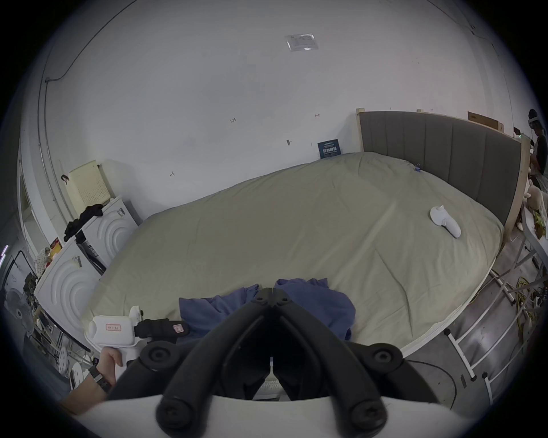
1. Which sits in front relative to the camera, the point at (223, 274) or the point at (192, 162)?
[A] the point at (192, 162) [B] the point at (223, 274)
B
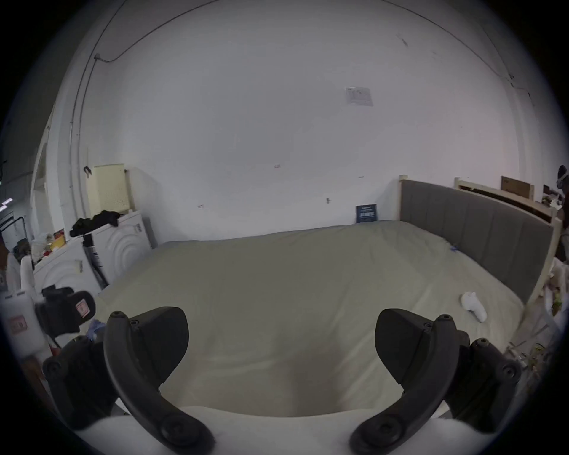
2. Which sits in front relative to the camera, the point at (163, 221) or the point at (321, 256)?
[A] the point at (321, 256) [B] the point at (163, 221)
A
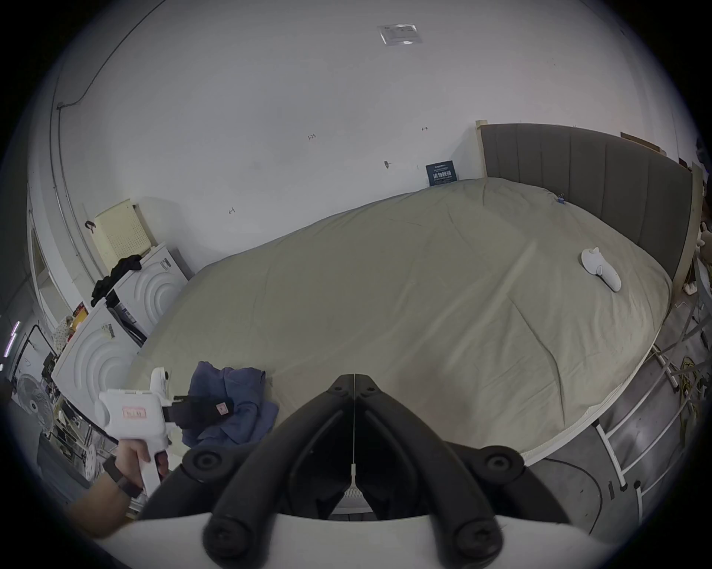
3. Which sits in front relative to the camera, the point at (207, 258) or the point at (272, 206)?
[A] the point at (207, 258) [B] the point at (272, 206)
B
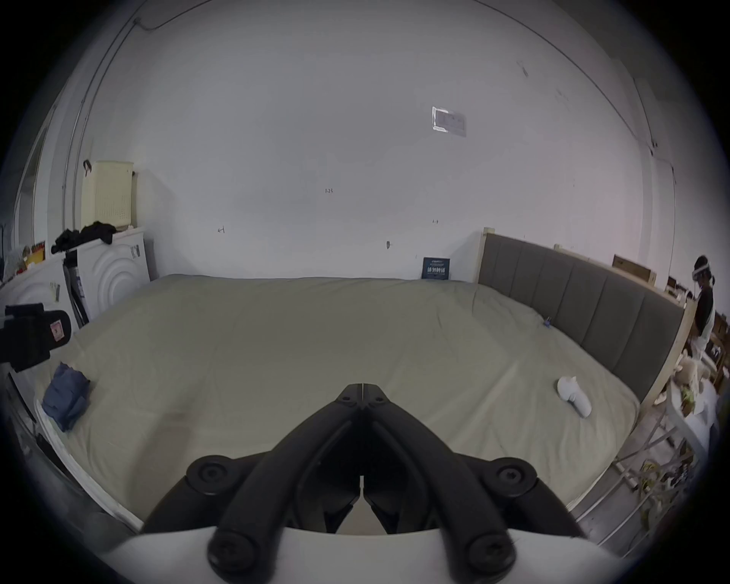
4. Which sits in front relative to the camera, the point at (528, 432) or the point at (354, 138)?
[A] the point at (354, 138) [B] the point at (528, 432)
B
